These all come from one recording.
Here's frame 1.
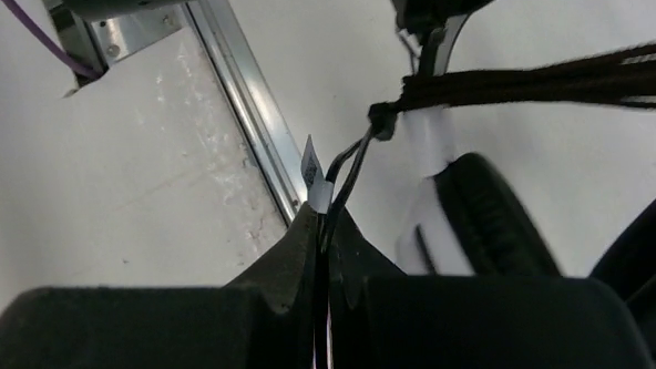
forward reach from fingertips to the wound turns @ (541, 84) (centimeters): 5
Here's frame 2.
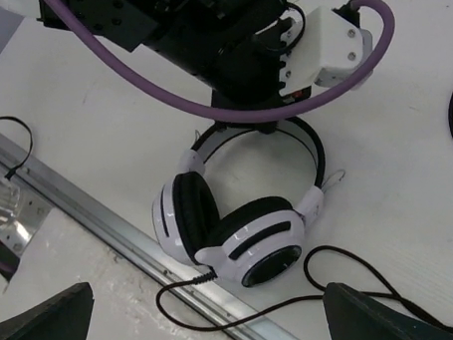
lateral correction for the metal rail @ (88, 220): left
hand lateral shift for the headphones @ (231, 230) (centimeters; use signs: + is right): 2
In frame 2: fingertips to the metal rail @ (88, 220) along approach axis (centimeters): 28
